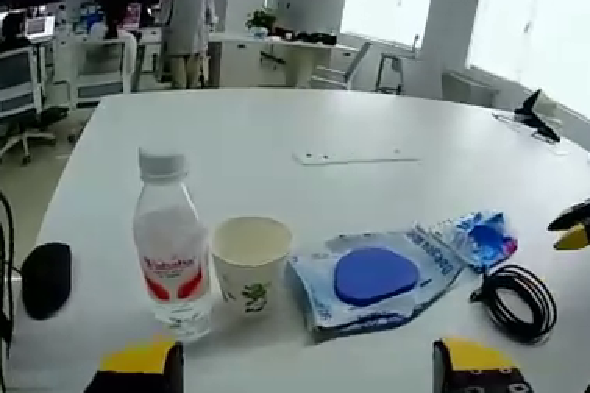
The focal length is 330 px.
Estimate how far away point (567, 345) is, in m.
0.292
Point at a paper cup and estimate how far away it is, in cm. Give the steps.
Location: (248, 244)
Endpoints: (252, 217), (252, 317)
Span in pixels = 317 − 217 = 100 px
True span ≈ 9.4 cm
Distance from the camera = focal length × true span / span in pixels = 330 × 9.4 / 100 = 31.0 cm
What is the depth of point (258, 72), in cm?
325.0
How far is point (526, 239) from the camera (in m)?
0.496
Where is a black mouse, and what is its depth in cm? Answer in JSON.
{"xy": [47, 262], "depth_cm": 27.1}
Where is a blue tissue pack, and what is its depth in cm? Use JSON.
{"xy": [415, 264], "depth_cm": 39.4}
